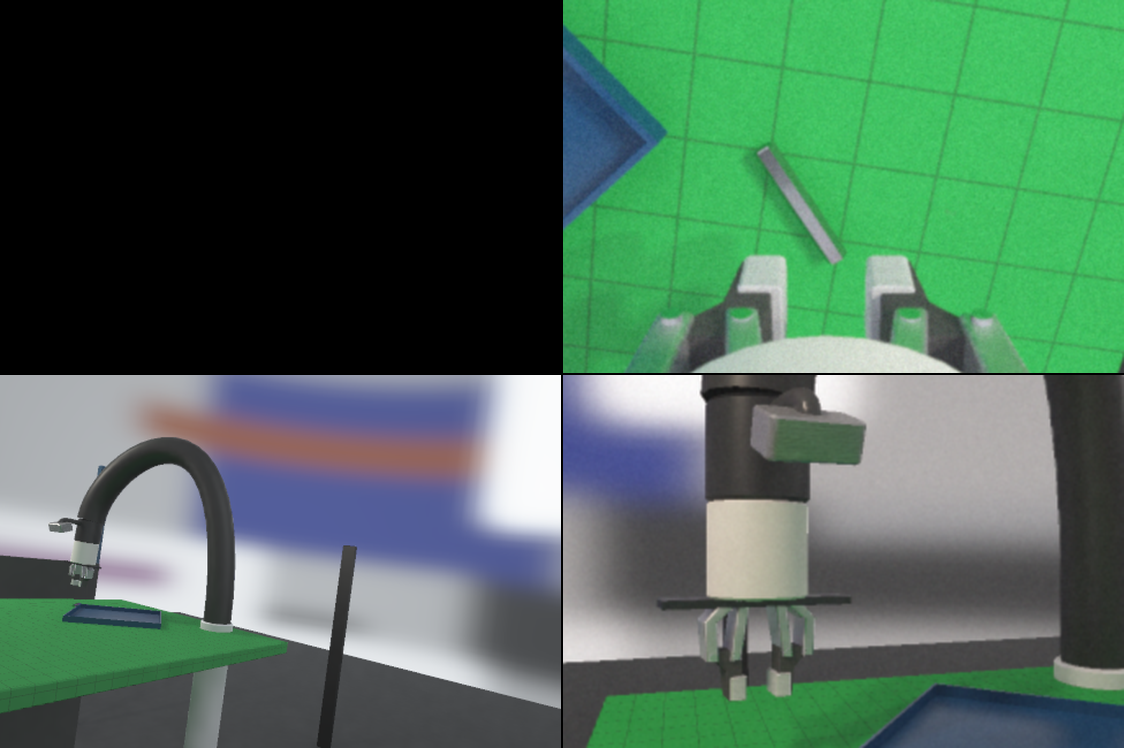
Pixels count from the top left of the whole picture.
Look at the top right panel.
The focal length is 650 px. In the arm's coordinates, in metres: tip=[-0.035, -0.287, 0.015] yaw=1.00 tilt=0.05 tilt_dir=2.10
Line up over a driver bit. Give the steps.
Driver bit: at (801, 202)
Going straight down, the gripper lands at: (822, 214)
Offset right in the picture ≈ -0.007 m
Offset up in the picture ≈ 0.006 m
Picture right, in the arm's axes = (cos(yaw), sin(yaw)) = (cos(1.00), sin(1.00)) = (0.540, 0.841)
Picture up, in the arm's axes = (-sin(yaw), cos(yaw)) = (-0.841, 0.540)
Move = offset right × picture right + offset up × picture up = -0.007 × (0.540, 0.841) + 0.006 × (-0.841, 0.540) = (-0.009, -0.003) m
New position = tip + move = (-0.035, -0.287) + (-0.009, -0.003) = (-0.044, -0.290) m
Length of the move = √((-0.009)² + (-0.003)²) = 0.009 m
Already lined up (within 0.02 m)? 0.009 < 0.02, so yes
